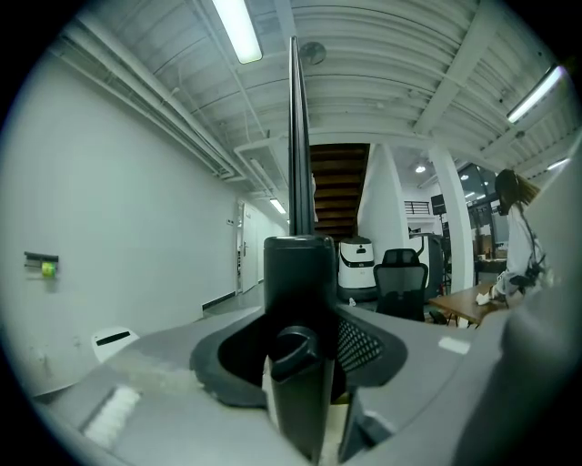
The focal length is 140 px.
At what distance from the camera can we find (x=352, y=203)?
2.60 meters

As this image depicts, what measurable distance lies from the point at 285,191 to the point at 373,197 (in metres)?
1.98

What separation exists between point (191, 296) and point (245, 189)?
8.378 ft

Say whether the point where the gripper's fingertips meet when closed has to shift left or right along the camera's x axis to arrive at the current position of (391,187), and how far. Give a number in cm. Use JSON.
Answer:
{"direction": "right", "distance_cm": 126.5}

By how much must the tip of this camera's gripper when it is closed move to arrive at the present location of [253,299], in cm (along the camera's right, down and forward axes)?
(-76.5, 117.6, 228.2)

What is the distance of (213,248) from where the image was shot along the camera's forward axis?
2.10 m

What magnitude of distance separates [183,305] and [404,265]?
8.281ft

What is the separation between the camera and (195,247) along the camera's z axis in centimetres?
171.4

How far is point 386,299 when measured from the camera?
105.7 cm

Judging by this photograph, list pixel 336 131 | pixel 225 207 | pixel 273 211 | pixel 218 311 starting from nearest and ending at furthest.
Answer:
pixel 336 131, pixel 218 311, pixel 225 207, pixel 273 211

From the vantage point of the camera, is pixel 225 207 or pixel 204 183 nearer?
pixel 204 183

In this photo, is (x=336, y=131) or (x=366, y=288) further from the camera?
(x=366, y=288)

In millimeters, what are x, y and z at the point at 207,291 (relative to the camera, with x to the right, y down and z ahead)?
(-1333, 889, 1849)

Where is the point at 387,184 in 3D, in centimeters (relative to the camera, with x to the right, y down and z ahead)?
(128.3, -68.7, 159.6)

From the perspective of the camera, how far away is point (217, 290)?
6.829 feet

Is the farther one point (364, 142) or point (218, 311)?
point (218, 311)

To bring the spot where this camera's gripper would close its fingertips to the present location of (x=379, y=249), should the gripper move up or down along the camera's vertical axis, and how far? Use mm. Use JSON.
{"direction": "down", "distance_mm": 183}

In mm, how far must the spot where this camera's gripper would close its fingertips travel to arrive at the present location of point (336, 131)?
1945

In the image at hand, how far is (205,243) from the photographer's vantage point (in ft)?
6.38

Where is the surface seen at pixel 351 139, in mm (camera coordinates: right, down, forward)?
(766, -1259, 1527)

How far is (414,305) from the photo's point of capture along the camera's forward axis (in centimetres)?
90.9

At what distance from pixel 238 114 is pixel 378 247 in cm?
275.5

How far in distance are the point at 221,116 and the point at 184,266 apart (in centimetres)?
200.5

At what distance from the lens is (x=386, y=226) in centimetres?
173.9

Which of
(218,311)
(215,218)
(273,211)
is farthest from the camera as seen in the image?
(273,211)

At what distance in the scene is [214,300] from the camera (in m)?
1.93

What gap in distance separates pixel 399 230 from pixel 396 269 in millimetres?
608
